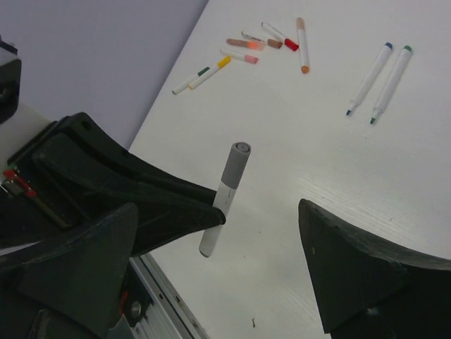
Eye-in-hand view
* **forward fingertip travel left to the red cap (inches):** 16.2
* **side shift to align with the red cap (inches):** right by 4.8
